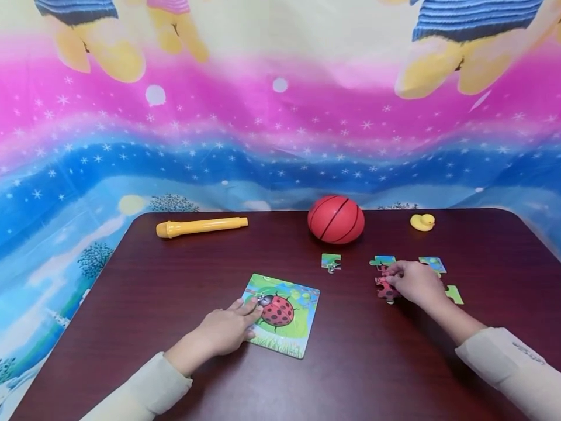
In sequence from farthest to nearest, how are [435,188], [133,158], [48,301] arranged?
[435,188] → [133,158] → [48,301]

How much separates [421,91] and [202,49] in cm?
36.1

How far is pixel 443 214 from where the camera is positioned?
81.6 centimetres

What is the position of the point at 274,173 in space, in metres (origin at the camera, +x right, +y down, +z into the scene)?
(-0.015, -0.096, 0.635)

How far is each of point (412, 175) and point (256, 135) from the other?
0.39 metres

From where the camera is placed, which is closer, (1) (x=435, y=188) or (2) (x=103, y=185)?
(2) (x=103, y=185)

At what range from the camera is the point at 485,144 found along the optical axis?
0.63m

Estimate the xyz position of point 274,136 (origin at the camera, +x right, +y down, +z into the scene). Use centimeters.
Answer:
(-1.2, -16.5, 55.1)

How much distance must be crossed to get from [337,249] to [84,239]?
58.6 centimetres

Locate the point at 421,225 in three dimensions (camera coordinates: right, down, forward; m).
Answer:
(0.337, 0.040, 0.691)

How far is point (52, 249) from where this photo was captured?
51.1 cm

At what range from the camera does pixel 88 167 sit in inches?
23.14

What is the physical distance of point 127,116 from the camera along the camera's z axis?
52.7 cm

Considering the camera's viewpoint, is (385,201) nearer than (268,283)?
No

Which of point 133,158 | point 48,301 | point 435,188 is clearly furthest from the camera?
point 435,188

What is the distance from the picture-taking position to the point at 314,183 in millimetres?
669

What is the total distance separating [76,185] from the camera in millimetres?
557

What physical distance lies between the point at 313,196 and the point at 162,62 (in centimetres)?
45.6

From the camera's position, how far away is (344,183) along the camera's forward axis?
67.2 cm

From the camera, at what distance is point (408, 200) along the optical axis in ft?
2.46

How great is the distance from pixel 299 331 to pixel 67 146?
622 millimetres

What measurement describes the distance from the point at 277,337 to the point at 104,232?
50.0cm

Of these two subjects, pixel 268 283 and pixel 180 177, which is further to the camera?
pixel 180 177
